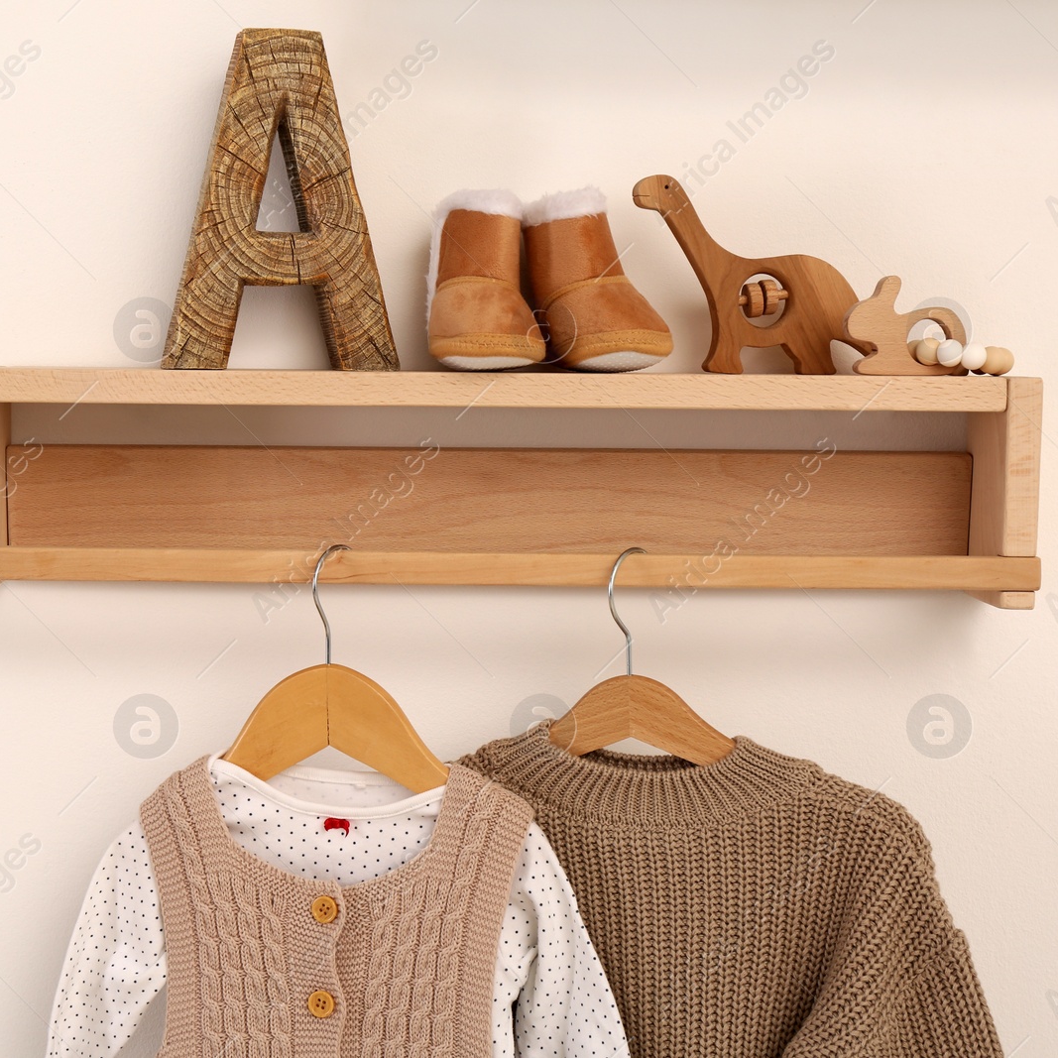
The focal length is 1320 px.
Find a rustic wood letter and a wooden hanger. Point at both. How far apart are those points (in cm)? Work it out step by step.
Rustic wood letter: at (321, 211), depth: about 69.9 cm
Wooden hanger: at (334, 722), depth: about 68.4 cm
Gap in the image plane: about 26.9 cm
Depth gap = 69.9 - 68.4 = 1.5 cm
Total distance = sqrt(gap in the image plane^2 + depth gap^2) = sqrt(26.9^2 + 1.5^2) = 26.9 cm
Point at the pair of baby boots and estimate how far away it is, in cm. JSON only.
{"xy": [558, 286], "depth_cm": 69.6}
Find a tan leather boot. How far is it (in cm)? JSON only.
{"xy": [588, 288], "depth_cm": 68.7}
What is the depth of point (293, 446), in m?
0.753
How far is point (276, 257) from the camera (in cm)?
69.4
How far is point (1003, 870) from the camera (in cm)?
76.7
